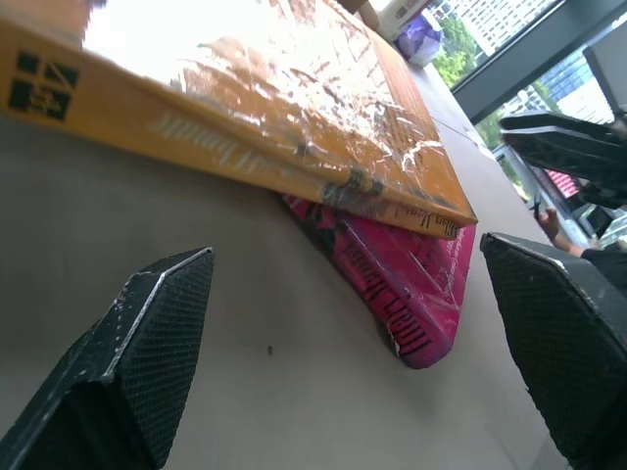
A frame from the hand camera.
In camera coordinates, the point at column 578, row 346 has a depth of 6 centimetres.
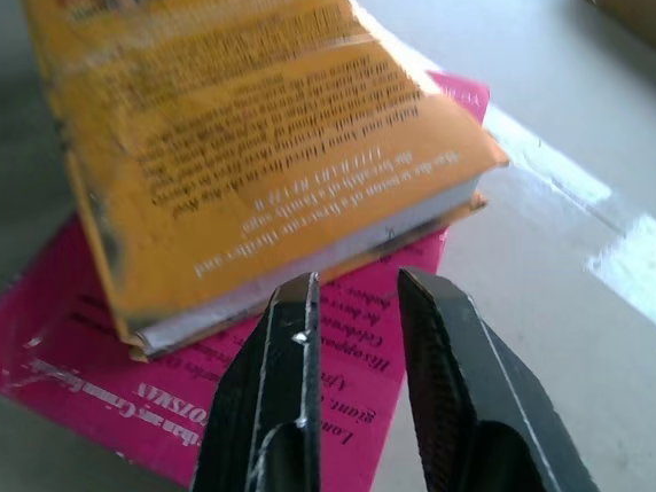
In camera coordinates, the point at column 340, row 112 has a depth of 14 centimetres.
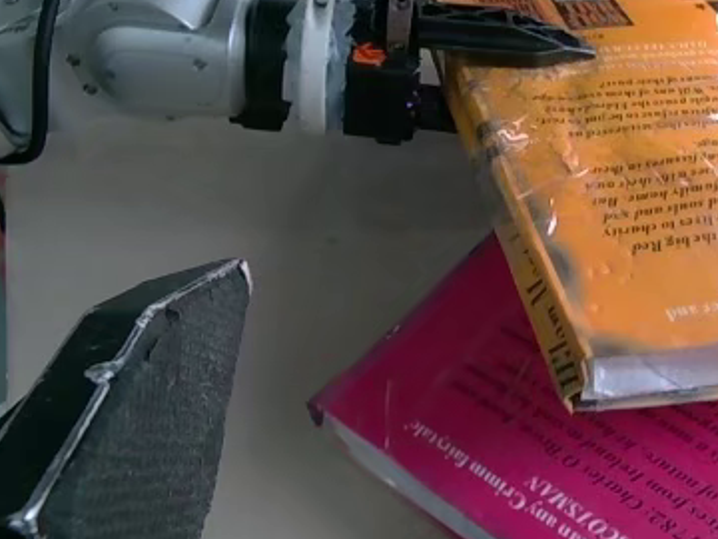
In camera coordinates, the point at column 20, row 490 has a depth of 6 centimetres.
